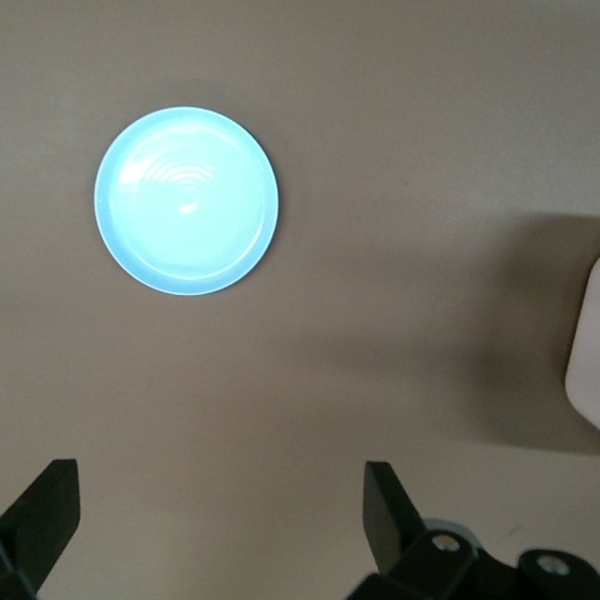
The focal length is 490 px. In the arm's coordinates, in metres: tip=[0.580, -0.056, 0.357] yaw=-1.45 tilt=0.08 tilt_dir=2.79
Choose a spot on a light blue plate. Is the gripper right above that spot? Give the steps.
Light blue plate: at (185, 186)
Spot straight below the gripper: (254, 308)
Error right in the image ≈ -0.068 m
Error up in the image ≈ 0.128 m
Image right, in the arm's axes = (cos(yaw), sin(yaw)) = (cos(-1.45), sin(-1.45)) = (0.121, -0.993)
Image up, in the arm's axes = (-sin(yaw), cos(yaw)) = (0.993, 0.121)
Move = error right × image right + error up × image up = -0.068 × (0.121, -0.993) + 0.128 × (0.993, 0.121) = (0.119, 0.083) m
Goal = tip + move = (0.580, -0.056) + (0.119, 0.083) = (0.699, 0.027) m
Distance to move = √(0.119² + 0.083²) = 0.145 m
Lined up (within 0.02 m)? 0.145 ≥ 0.02, so no
